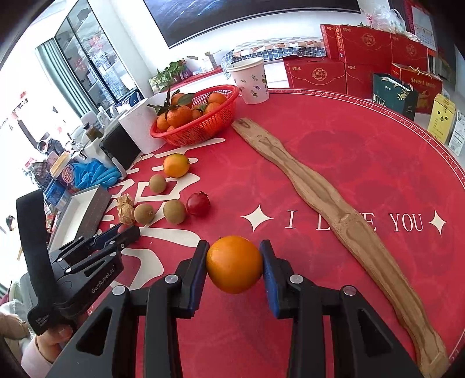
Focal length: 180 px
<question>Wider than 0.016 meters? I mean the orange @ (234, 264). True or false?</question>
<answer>True</answer>
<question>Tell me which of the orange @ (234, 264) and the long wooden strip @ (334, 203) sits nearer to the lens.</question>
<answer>The orange</answer>
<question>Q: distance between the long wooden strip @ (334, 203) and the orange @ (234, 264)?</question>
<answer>99 millimeters</answer>
